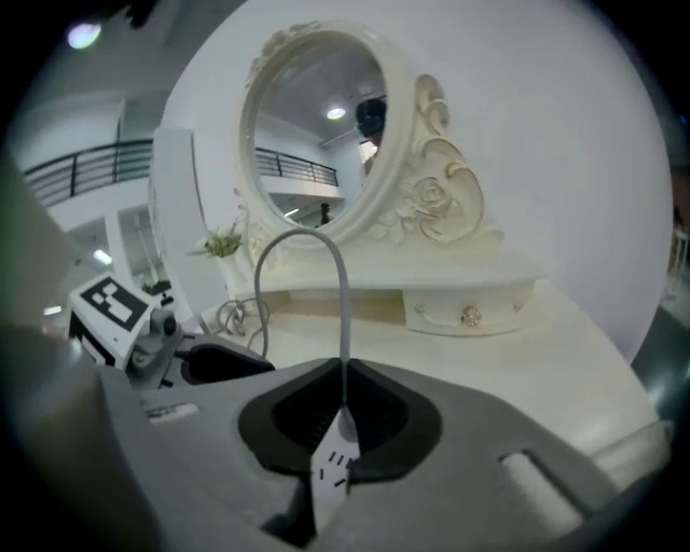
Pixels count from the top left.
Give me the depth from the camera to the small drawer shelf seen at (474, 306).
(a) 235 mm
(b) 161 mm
b
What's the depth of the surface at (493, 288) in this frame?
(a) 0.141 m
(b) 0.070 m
a
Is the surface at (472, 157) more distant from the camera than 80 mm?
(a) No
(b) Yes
b
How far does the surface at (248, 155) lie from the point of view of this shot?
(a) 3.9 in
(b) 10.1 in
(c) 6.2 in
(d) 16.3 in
d
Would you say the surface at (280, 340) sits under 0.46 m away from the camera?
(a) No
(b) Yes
b
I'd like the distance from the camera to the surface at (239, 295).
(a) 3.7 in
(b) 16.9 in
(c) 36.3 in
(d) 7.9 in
b
